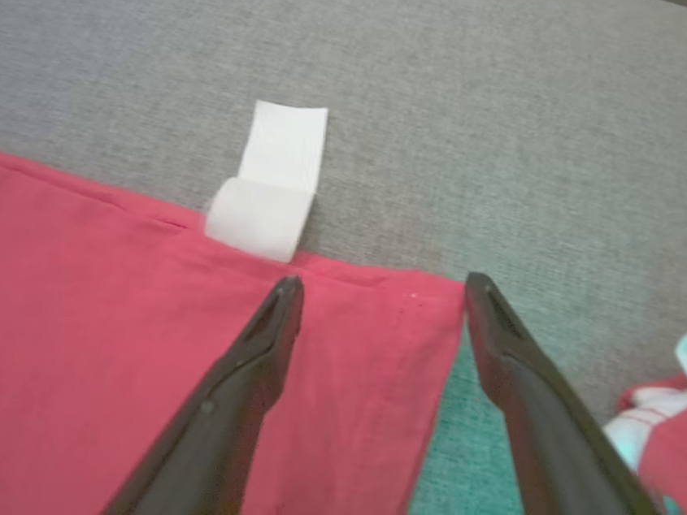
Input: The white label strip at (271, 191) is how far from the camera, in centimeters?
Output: 12.7
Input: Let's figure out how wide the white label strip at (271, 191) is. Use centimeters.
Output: 2.7
